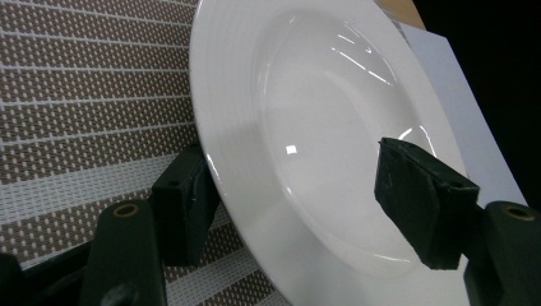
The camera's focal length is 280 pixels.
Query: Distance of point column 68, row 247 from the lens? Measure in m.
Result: It's roughly 0.083 m from the lens.
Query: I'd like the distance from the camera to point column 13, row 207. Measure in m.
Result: About 0.078 m.
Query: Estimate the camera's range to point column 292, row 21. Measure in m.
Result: 0.149 m.
